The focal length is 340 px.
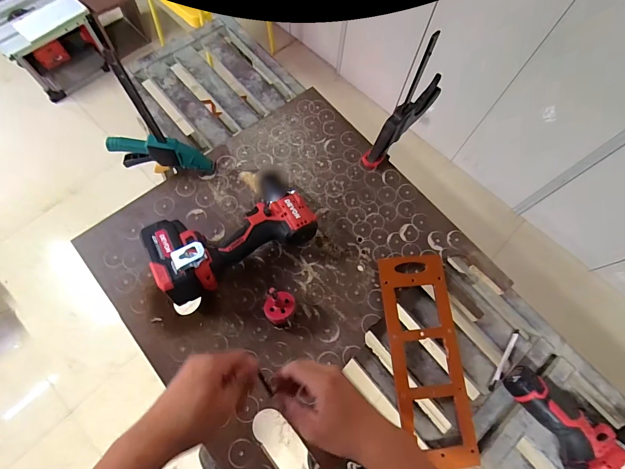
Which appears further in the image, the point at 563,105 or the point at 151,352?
the point at 563,105

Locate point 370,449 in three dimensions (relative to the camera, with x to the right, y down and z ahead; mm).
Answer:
(61, 226, 356)

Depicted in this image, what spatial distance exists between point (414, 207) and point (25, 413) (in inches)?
63.08

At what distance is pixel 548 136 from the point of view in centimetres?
132.5

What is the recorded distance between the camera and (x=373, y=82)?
1.74 meters

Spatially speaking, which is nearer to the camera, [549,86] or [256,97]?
[256,97]

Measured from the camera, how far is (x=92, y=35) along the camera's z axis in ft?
5.50

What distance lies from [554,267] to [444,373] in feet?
5.37

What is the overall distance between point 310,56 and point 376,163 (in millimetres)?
1599

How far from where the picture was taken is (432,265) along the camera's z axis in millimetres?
585

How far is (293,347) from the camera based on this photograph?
1.760 feet

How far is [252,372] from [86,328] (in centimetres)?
134.6

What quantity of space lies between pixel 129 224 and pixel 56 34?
162.5cm

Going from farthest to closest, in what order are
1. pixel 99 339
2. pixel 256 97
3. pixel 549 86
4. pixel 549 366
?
1. pixel 99 339
2. pixel 549 86
3. pixel 256 97
4. pixel 549 366

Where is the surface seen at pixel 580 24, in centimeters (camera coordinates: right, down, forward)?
(81.1, -63.5, 102.9)

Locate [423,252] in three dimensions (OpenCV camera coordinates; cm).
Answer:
(19.8, 3.3, 60.6)

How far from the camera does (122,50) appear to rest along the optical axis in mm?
1990

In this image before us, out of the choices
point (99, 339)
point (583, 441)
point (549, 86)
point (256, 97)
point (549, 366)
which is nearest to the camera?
point (583, 441)

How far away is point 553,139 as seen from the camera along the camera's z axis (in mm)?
1319

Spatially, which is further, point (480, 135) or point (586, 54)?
point (480, 135)

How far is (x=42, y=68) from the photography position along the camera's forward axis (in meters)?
1.66

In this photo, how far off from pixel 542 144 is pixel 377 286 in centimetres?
122.9

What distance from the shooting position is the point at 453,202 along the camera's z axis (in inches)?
73.19
